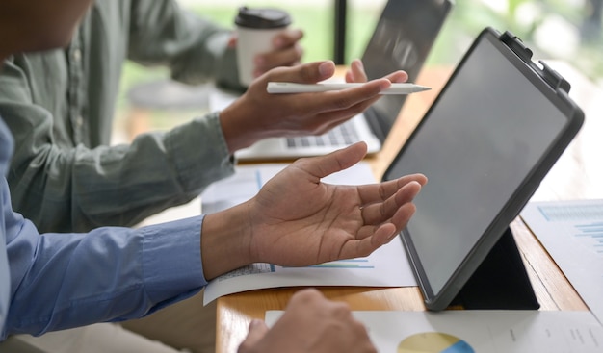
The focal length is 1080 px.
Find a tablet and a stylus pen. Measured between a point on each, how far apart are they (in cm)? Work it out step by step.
Tablet: pixel (480, 159), depth: about 102.0 cm
Stylus pen: pixel (339, 86), depth: about 115.4 cm
Offset across the image: about 15.1 cm
Depth offset = 115.4 - 102.0 = 13.4 cm
Straight-line distance = sqrt(offset across the image^2 + depth offset^2) = sqrt(15.1^2 + 13.4^2) = 20.2 cm
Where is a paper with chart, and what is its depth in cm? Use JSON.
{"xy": [319, 274], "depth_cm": 103.4}
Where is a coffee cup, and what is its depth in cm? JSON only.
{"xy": [256, 37], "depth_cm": 145.7}
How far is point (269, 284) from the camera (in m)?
1.018
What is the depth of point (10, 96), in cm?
123.4
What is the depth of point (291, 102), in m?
1.198
